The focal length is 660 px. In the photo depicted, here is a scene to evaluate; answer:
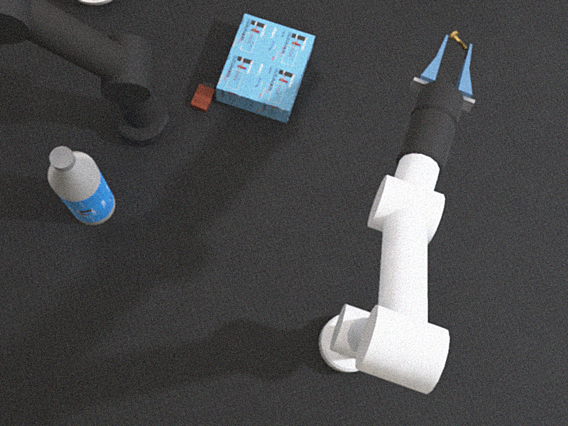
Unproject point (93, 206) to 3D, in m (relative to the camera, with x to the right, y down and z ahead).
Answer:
(-0.278, -0.009, 0.958)

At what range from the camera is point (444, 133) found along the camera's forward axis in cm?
82.3

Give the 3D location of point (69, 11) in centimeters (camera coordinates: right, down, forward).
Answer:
(-37.0, -34.9, 113.6)

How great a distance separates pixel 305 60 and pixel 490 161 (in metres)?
0.359

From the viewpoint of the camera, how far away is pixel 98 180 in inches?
36.02

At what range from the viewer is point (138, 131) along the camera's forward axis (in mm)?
1048

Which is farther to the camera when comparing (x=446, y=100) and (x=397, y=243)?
(x=446, y=100)

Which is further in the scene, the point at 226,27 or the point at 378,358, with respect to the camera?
the point at 226,27

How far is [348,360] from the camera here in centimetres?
97.5

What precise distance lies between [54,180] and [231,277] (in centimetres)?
30.7

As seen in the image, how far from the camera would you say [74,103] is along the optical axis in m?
1.089

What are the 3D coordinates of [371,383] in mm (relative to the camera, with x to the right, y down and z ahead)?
(134, 260, 1003)

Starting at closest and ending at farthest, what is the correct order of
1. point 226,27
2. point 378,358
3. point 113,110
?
point 378,358, point 113,110, point 226,27

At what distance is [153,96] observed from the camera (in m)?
1.067

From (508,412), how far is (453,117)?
47.5cm

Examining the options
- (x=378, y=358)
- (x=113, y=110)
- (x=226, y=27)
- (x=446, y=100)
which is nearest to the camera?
(x=378, y=358)

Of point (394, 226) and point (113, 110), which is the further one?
point (113, 110)

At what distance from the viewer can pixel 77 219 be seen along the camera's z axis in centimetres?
103.6

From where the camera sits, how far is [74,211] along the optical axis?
97.0 centimetres

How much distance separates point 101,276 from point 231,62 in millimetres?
403

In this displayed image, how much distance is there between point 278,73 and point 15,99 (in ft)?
1.426

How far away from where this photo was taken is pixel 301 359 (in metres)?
1.004
